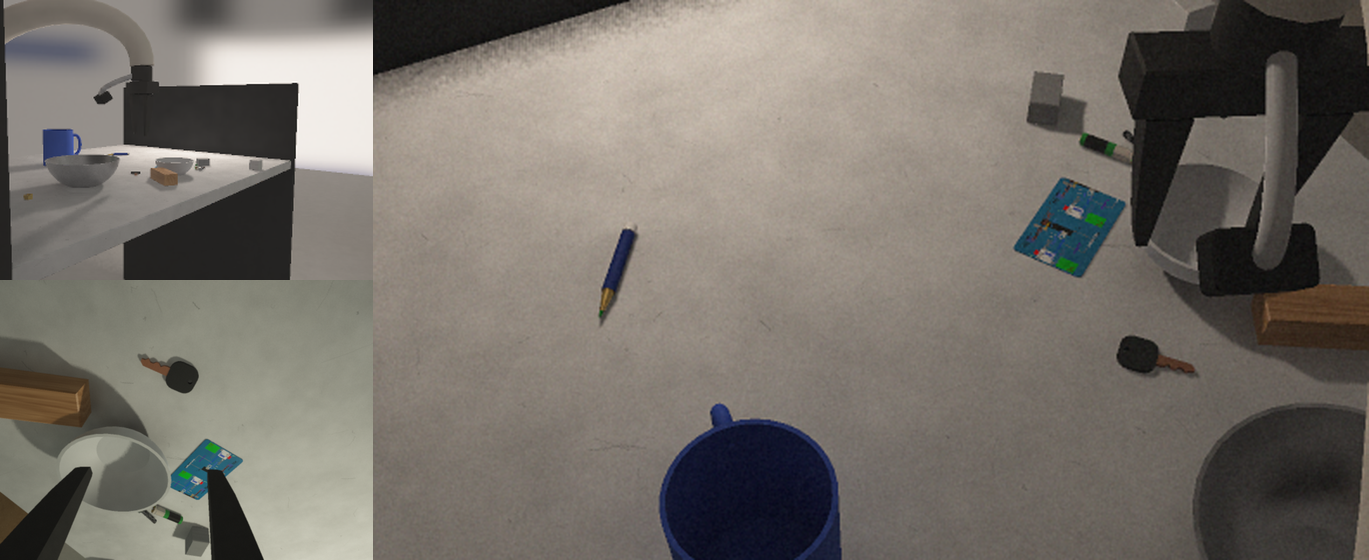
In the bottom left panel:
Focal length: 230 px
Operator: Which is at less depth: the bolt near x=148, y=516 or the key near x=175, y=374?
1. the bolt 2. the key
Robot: 2
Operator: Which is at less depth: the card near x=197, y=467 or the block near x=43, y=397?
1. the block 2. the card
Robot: 1
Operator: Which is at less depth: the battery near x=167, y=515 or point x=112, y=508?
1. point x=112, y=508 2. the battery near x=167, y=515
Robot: 1
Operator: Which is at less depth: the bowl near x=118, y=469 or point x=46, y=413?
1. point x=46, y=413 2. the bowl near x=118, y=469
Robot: 1
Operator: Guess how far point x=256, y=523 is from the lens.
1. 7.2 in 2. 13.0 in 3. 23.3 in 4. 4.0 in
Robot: 2
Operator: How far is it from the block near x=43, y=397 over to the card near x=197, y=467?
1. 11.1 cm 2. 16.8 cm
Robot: 2
